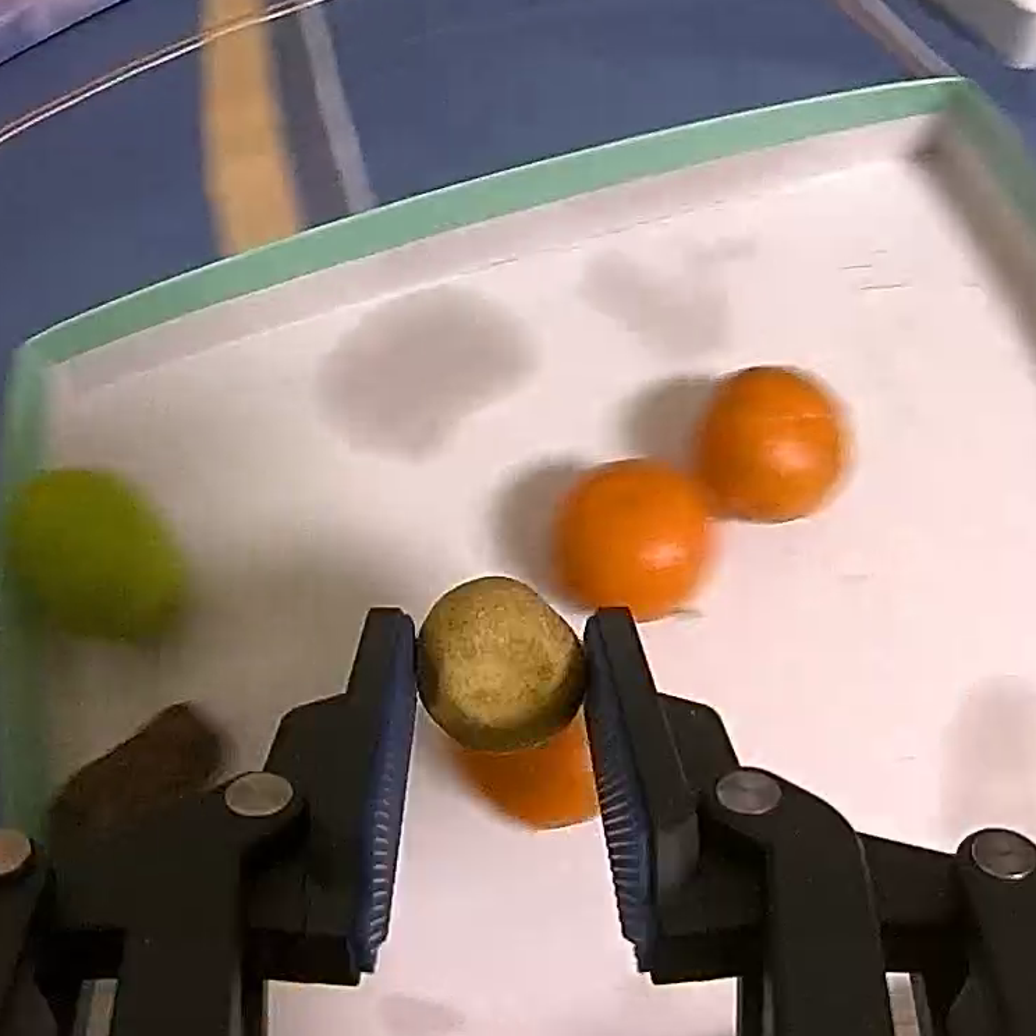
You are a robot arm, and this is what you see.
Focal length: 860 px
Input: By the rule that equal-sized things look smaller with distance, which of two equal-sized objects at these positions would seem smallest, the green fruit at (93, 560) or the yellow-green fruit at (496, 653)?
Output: the green fruit
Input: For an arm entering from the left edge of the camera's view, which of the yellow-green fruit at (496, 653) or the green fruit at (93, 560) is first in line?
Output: the green fruit
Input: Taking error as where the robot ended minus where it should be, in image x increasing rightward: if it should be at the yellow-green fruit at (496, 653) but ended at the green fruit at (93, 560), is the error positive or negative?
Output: negative
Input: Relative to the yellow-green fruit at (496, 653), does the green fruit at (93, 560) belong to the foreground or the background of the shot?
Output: the background
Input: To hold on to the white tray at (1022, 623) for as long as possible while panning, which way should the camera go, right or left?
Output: right
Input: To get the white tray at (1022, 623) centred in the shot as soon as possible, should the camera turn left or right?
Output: right
